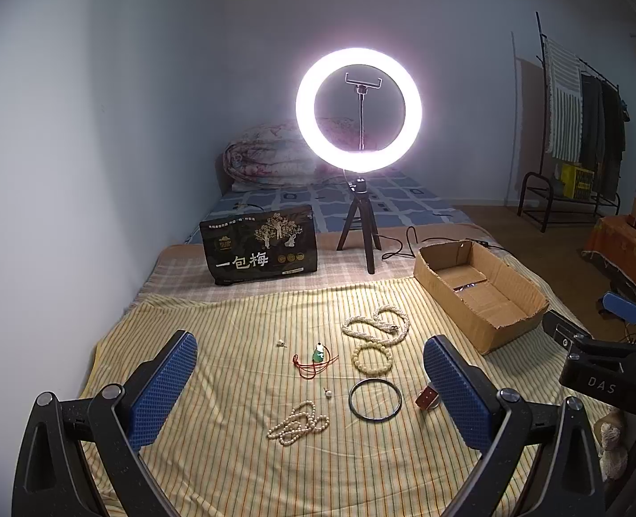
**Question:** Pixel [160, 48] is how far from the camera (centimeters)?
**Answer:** Close to 57.0 cm.

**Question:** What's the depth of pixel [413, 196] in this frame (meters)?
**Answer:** About 1.152 m from the camera.

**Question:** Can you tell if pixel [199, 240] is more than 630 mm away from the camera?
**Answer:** yes

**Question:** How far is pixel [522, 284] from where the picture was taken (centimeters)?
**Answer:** Maybe 43.4 cm.

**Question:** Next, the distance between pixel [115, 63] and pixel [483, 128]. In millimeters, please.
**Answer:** About 2269 mm apart.

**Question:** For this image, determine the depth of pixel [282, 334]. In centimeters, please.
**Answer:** 44.9 cm or so.

